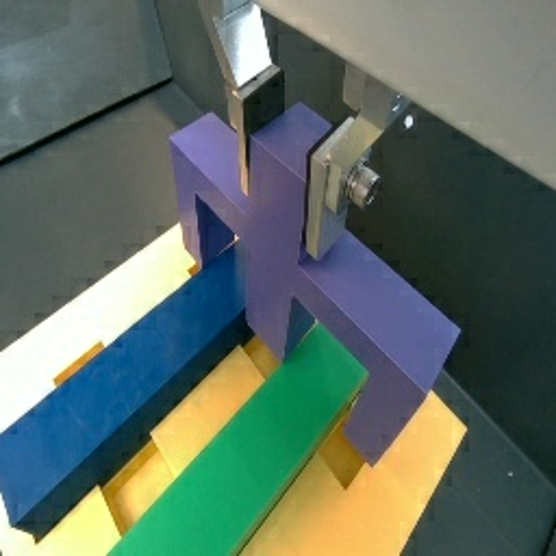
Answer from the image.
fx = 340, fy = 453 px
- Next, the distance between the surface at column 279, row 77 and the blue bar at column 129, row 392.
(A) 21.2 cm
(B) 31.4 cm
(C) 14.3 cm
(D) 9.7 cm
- (C)
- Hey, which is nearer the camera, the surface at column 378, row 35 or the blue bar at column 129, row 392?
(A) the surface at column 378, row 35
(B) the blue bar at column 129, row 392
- (A)
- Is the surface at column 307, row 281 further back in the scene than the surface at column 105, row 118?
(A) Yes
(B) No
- (B)
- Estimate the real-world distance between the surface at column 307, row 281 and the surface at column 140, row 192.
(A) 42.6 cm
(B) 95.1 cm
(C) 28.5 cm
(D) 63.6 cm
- (C)
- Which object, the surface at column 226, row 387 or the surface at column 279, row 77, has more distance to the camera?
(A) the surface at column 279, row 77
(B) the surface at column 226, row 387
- (B)
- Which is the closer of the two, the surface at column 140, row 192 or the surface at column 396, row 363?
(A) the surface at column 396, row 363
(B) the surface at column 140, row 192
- (A)
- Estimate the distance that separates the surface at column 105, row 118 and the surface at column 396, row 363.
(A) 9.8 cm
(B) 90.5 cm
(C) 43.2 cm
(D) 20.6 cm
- (C)
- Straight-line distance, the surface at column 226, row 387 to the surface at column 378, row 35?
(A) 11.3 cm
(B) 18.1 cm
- (B)
